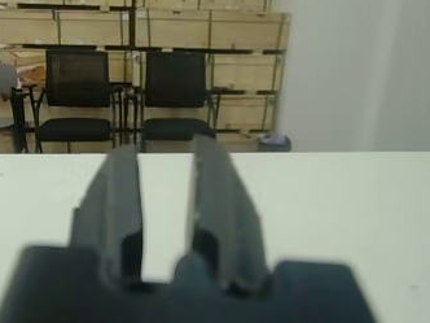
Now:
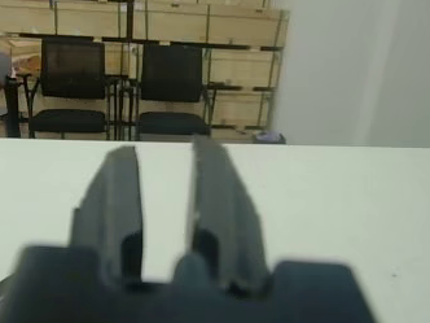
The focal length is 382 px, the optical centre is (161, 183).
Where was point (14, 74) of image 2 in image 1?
[20, 85]
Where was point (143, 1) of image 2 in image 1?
[144, 9]
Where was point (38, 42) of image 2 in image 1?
[42, 52]
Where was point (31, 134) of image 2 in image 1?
[38, 144]
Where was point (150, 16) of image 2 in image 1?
[152, 23]
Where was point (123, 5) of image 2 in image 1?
[125, 14]
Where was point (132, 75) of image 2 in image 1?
[136, 83]
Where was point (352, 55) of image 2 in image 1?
[355, 55]
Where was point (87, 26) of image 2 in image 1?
[90, 35]
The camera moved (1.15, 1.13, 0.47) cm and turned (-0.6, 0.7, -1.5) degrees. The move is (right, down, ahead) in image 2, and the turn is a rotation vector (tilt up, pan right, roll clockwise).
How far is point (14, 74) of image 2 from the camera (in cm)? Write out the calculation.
Match in image 1: (20, 85)
Lens distortion: small
Corrected for the turn = (20, 85) rotated by (0.6, -0.7, 1.5) degrees = (17, 77)
Shift in x = 17 - 14 = 3 px, too small to triangulate
Depth ~ 223.7 cm
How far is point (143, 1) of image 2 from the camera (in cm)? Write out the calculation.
Match in image 1: (144, 9)
Lens distortion: small
Corrected for the turn = (144, 9) rotated by (0.6, -0.7, 1.5) degrees = (144, 4)
Shift in y = 4 - 1 = 3 px, too small to triangulate
Depth ~ 273.9 cm
